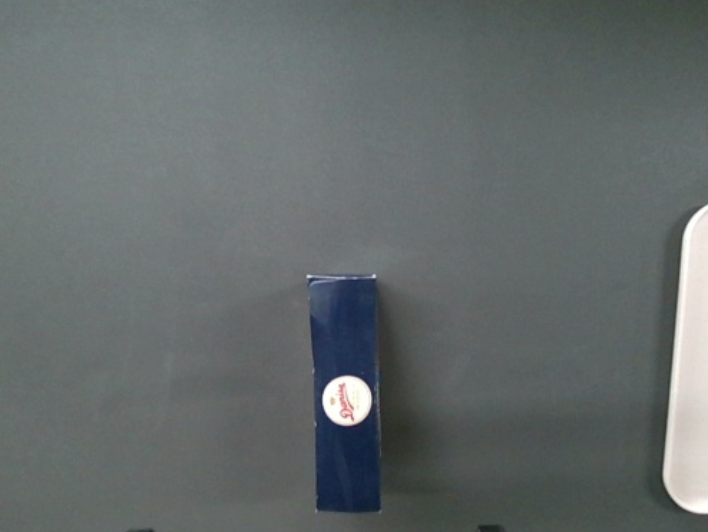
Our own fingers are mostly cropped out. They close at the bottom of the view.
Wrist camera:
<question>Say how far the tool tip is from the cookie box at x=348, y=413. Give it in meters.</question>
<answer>0.193</answer>
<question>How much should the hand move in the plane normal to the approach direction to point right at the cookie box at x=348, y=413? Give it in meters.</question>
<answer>0.011 to the right, 0.020 down</answer>
